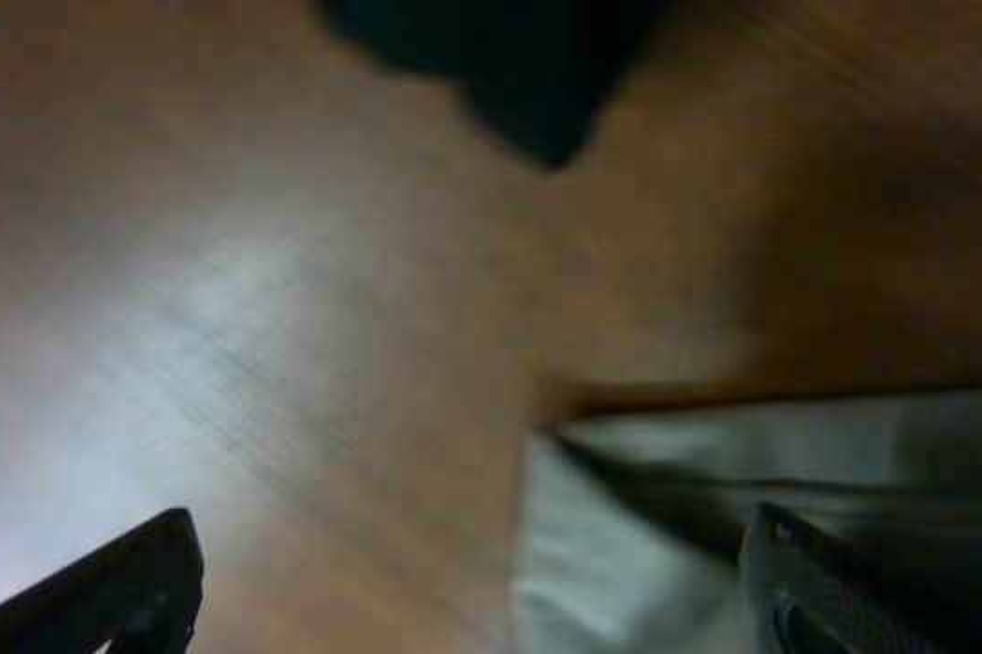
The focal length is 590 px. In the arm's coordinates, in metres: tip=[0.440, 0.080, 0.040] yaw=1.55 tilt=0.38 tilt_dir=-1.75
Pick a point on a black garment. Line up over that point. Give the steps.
Black garment: pixel (537, 55)
Going straight down, the gripper lands at: (548, 402)
Offset right in the picture ≈ -0.007 m
Offset up in the picture ≈ 0.073 m
Picture right, in the arm's axes = (cos(yaw), sin(yaw)) = (cos(1.55), sin(1.55)) = (0.021, 1.000)
Picture up, in the arm's axes = (-sin(yaw), cos(yaw)) = (-1.000, 0.021)
Move = offset right · picture right + offset up · picture up = -0.007 · (0.021, 1.000) + 0.073 · (-1.000, 0.021) = (-0.073, -0.005) m
Target = tip + move = (0.440, 0.080) + (-0.073, -0.005) = (0.367, 0.075) m
Distance to move = √((-0.073)² + (-0.005)²) = 0.073 m
Lined up before the move (within 0.02 m)? 0.073 ≥ 0.02, so no
